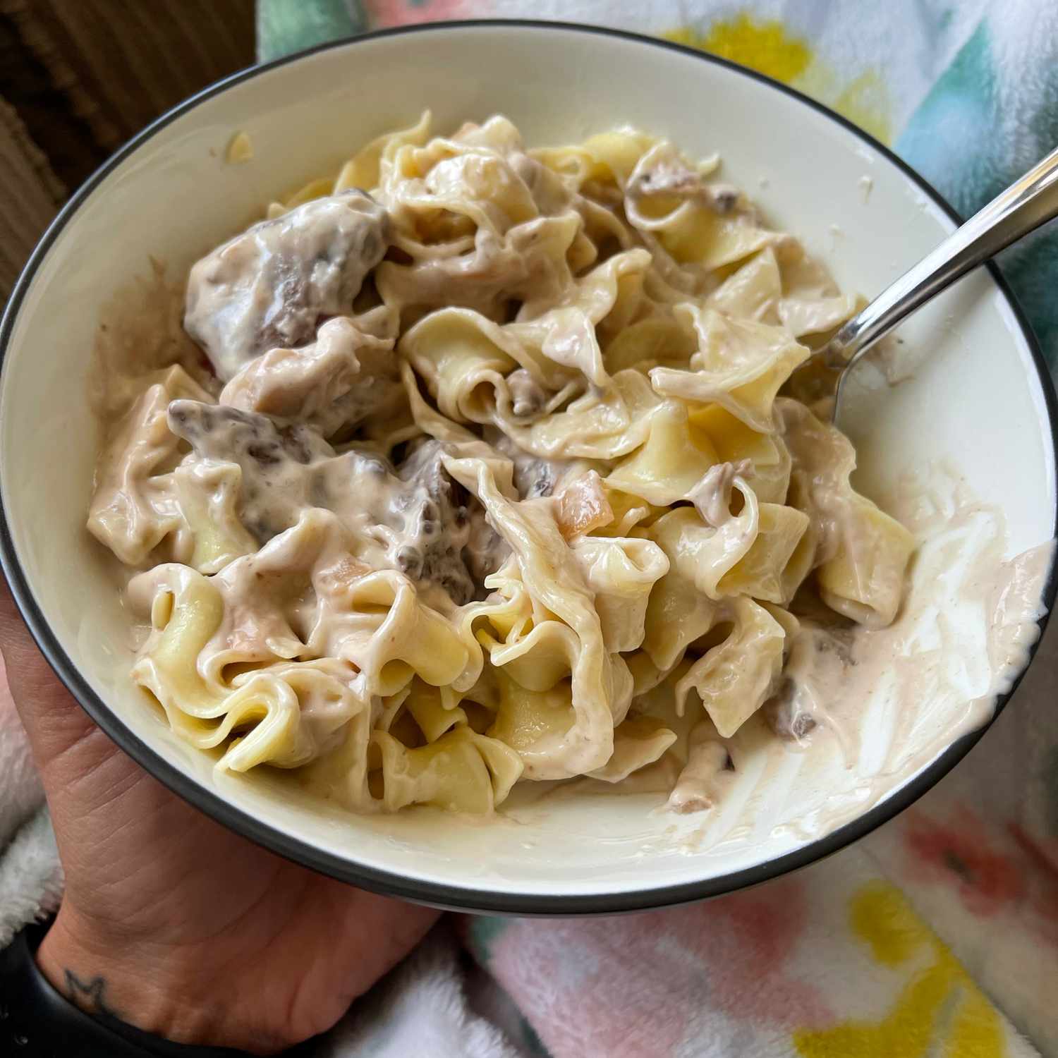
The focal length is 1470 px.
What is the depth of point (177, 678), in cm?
23.4
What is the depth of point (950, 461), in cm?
26.9
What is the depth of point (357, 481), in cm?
25.8
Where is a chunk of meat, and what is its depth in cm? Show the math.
Location: (349, 489)
Edges: (168, 416), (501, 558)
Apparent size = sqrt((501 - 168)^2 + (558 - 416)^2) = 362 px
Actual size ≈ 6.3 cm
Depth = focal length * actual size / apparent size = 1470 * 6.3 / 362 = 25.6 cm
